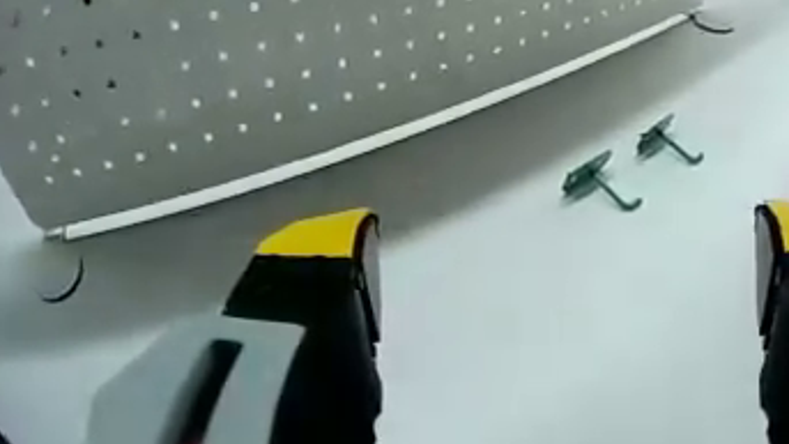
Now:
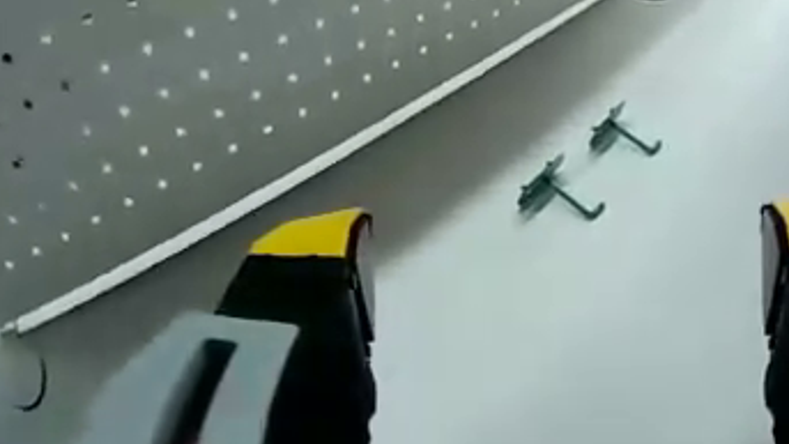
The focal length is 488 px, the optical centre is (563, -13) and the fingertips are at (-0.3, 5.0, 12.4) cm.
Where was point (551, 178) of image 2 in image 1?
[596, 171]
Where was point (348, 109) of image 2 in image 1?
[395, 99]
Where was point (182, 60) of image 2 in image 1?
[244, 32]
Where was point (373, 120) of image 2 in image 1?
[426, 113]
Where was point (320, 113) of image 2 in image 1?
[366, 100]
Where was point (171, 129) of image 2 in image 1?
[225, 91]
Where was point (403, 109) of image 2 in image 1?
[459, 106]
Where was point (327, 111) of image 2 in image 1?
[373, 99]
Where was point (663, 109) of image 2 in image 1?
[710, 125]
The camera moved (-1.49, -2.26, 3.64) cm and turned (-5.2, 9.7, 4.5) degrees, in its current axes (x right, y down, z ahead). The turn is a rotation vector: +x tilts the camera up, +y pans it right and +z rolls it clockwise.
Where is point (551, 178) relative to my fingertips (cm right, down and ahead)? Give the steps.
In image 1: (596, 171)
Lens distortion: small
With the camera's turn undone = (596, 171) rotated by (5.2, -9.7, -4.5) degrees = (526, 122)
Shift in y = 122 - 178 = -56 px
Pixels from centre = 122 - (-13) = 135 px
Depth = (focal length · move down - pixels from centre · move ahead) / shift = (488 · (-2.26) - 135 · 3.64) / (-56) = (-1102.88 - 491.4) / (-56) = -1594.28 / (-56) = 28.5 cm
Right of the camera ≈ -0.7 cm
Down from the camera ≈ 11.8 cm
From the fingertips = (right, down, depth) - fingertips = (-0.7, 11.8, 28.5) - (-0.3, 5.0, 12.4) = (-0.4, 6.8, 16.1) cm
Between the fingers? no
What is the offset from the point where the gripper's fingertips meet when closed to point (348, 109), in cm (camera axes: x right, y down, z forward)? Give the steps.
In image 1: (395, 99)
Lens distortion: too large to triangulate
Estimated depth ≈ 29.3 cm
Right of the camera ≈ -14.2 cm
Down from the camera ≈ 8.0 cm
From the fingertips = (right, down, depth) - fingertips = (-14.2, 8.0, 29.3) - (-0.3, 5.0, 12.4) = (-13.9, 3.0, 16.9) cm
Between the fingers? no
